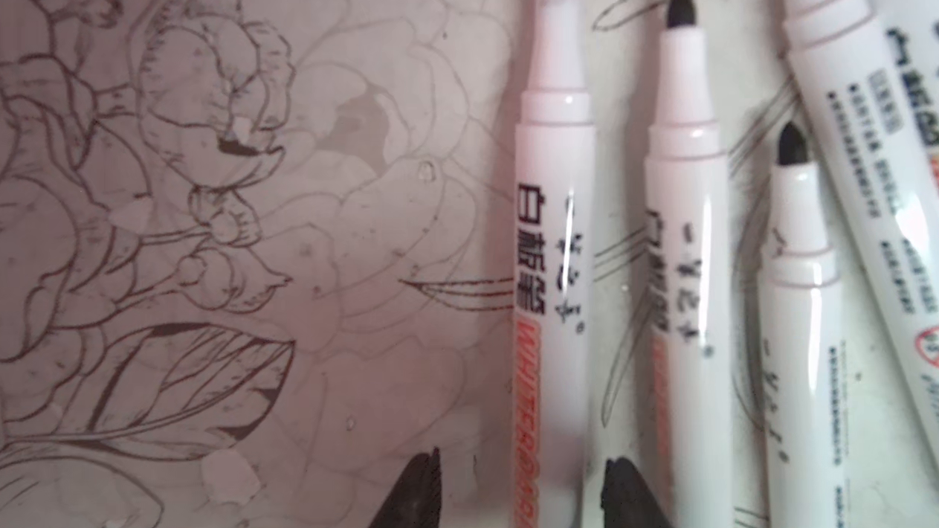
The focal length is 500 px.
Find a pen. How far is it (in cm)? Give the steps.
Location: (549, 260)
Opposite edges: (513, 306), (589, 307)
Size in pixels = √((589 - 513)² + (307 - 306)²) = 76 px
Actual size ≈ 1.3 cm
Distance from the camera = focal length × actual size / size in pixels = 500 × 1.3 / 76 = 8.6 cm
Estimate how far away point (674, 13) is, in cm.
8.3
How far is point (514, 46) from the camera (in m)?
0.087
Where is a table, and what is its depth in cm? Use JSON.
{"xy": [145, 152], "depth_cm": 8.8}
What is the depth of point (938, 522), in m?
0.110
